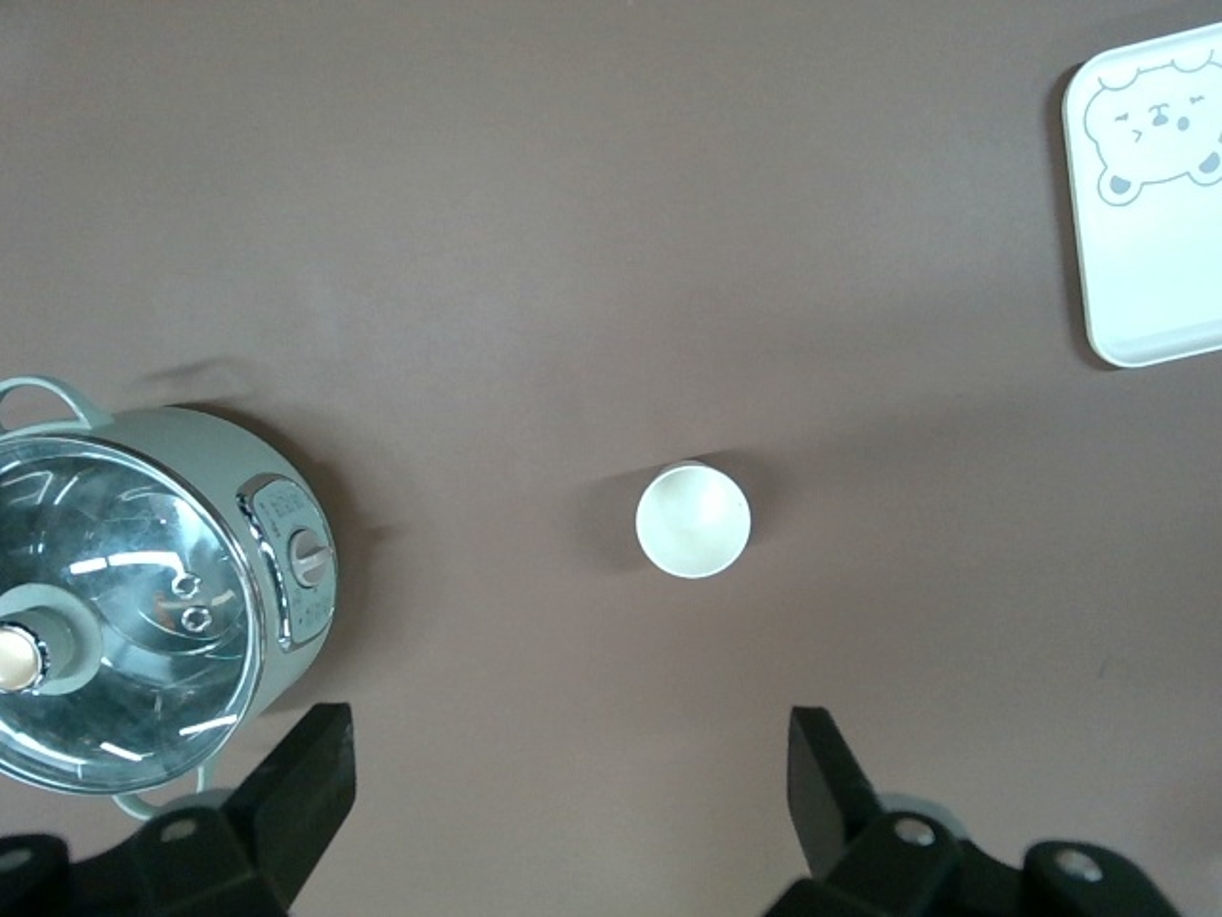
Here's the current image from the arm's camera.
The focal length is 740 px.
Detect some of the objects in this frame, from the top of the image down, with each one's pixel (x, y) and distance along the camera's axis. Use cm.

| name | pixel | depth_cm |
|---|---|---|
| white tray | [1144, 121] | 51.8 |
| white cup | [694, 520] | 57.1 |
| electric cooking pot | [167, 574] | 53.3 |

